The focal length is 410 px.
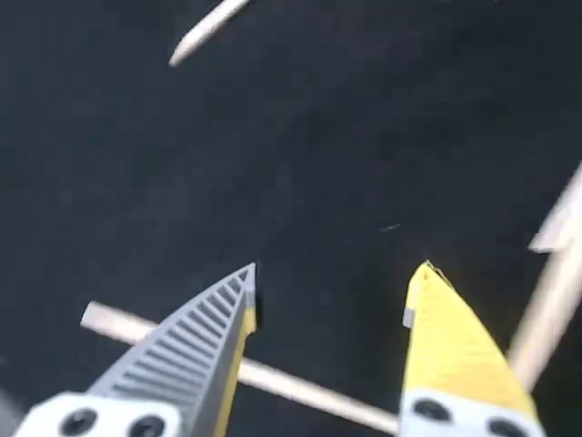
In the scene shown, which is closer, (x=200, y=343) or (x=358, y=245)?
(x=200, y=343)

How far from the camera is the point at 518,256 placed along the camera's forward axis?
201 millimetres

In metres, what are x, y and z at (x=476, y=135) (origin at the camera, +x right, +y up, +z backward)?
(0.098, 0.039, -0.209)

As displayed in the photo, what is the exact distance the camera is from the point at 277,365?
207mm

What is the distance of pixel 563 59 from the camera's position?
210mm

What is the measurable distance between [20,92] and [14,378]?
155 mm

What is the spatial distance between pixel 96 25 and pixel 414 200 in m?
0.197

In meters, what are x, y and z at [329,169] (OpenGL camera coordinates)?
(0.025, 0.022, -0.213)

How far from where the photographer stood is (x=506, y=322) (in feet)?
0.652

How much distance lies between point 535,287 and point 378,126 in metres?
0.109

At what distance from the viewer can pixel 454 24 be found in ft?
0.711

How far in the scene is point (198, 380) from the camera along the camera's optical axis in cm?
8.5

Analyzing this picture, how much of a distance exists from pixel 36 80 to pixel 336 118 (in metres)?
0.167

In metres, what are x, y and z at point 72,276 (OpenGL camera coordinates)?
(-0.110, -0.033, -0.218)

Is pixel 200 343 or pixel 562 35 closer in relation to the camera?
pixel 200 343

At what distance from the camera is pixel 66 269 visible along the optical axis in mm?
219

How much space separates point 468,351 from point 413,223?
0.121 metres

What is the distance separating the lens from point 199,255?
0.213 meters

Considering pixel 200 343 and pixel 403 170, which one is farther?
pixel 403 170

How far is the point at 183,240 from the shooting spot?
0.215 m

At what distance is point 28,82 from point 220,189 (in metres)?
0.125
